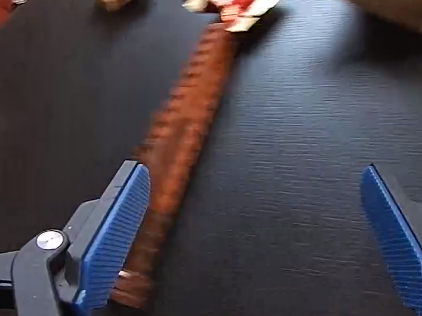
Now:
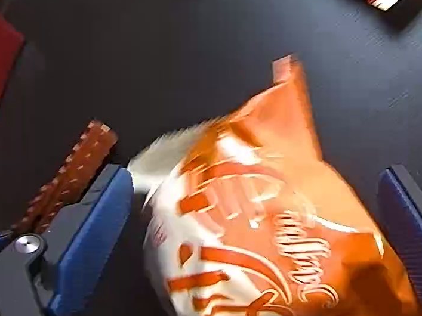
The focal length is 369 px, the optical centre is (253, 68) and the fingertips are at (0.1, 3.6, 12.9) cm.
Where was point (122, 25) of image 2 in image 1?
[58, 80]
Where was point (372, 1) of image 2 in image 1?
[228, 30]
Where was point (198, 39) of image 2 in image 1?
[113, 81]
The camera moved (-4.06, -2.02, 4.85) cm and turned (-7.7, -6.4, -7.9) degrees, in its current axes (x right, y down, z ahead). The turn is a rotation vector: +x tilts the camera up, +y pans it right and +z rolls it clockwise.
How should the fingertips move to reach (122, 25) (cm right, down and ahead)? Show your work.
Match in image 1: (58, 80)
Lens distortion: large, but it has little effect on this depth
Corrected for the turn = (58, 80) rotated by (7.7, 6.4, 7.9) degrees = (110, 8)
Disparity in y = 8 - 25 = -17 px
Pixels from centre = 8 - 68 = -60 px
Depth = (focal length * move down - pixels from centre * move ahead) / disparity = (369 * (-2.02) - (-60) * 4.85) / (-17) = (-745.38 - (-291)) / (-17) = -454.38 / (-17) = 26.7 cm
Right of the camera ≈ -10.0 cm
Down from the camera ≈ -3.3 cm
From the fingertips = (right, down, depth) - fingertips = (-10.0, -3.3, 26.7) - (0.1, 3.6, 12.9) = (-10.1, -6.9, 13.8) cm
If I closed now, would that point be between the fingertips? no
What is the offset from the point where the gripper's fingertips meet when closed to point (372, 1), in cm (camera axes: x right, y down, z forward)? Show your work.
Match in image 1: (228, 30)
Lens distortion: small
Corrected for the turn = (228, 30) rotated by (7.7, 6.4, 7.9) degrees = (278, -21)
Disparity in x = 278 - 372 = -94 px
Pixels from centre = 278 - 253 = 25 px
Depth = (focal length * move right - pixels from centre * move ahead) / disparity = (369 * (-4.06) - 25 * 4.85) / (-94) = (-1498.14 - 121.25) / (-94) = -1619.39 / (-94) = 17.2 cm
Right of the camera ≈ 5.8 cm
Down from the camera ≈ -3.3 cm
From the fingertips = (right, down, depth) - fingertips = (5.8, -3.3, 17.2) - (0.1, 3.6, 12.9) = (5.7, -6.9, 4.3) cm
If I closed now, would that point be between the fingertips? no
